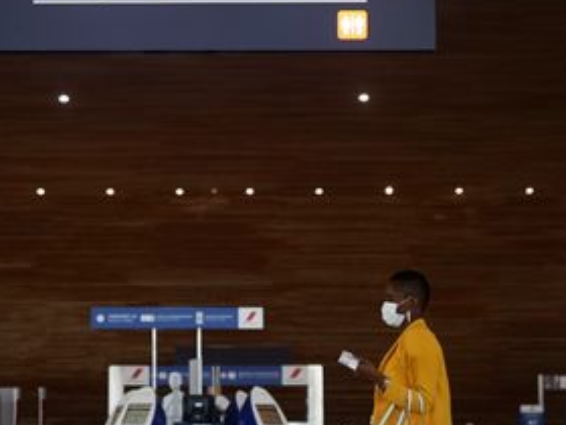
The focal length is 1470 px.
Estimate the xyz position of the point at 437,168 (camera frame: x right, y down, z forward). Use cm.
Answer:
(298, -84, 2873)

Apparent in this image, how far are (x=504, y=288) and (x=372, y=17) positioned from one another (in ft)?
81.2

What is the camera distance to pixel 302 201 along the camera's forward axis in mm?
30282

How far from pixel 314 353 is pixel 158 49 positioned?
26.2m

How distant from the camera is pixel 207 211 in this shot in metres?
30.6

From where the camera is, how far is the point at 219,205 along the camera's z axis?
30.4 m

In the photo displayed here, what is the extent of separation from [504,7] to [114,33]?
41.7 feet

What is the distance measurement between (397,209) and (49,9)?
72.7 ft

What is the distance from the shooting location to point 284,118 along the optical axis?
83.8 feet

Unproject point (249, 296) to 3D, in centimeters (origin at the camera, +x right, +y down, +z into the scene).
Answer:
(-76, 191, 3352)

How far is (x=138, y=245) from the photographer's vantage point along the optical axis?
31.9m

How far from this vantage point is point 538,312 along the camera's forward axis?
33814 mm

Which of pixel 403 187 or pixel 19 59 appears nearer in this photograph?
pixel 19 59

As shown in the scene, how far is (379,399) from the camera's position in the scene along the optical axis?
20.9 feet

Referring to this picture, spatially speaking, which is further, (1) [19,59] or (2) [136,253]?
(2) [136,253]

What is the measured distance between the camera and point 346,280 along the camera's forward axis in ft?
109

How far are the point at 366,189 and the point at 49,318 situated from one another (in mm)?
8425

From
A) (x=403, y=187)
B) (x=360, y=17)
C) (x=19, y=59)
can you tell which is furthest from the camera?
(x=403, y=187)

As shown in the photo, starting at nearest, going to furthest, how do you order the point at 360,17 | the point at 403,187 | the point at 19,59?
the point at 360,17
the point at 19,59
the point at 403,187

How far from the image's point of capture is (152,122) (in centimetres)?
2569

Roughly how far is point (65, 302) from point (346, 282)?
6349 millimetres

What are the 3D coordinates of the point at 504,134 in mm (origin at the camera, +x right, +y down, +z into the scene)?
(3977, -1400, 26833)
